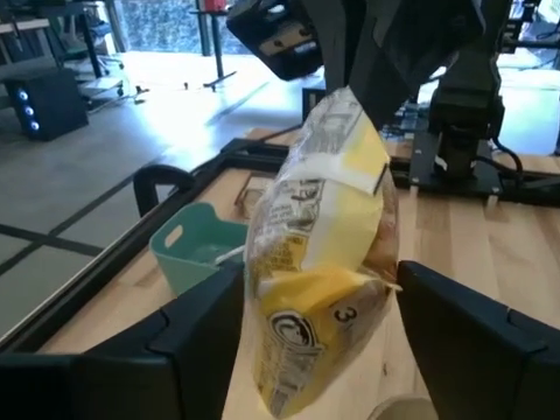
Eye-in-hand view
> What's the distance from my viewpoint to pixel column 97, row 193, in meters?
2.400
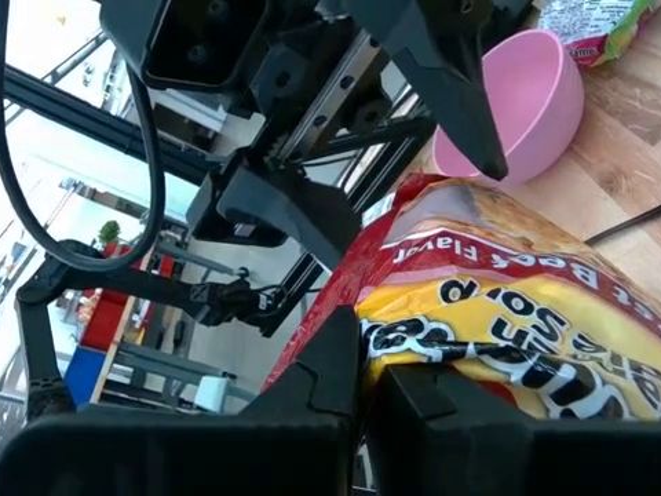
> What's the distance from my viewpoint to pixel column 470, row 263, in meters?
0.095
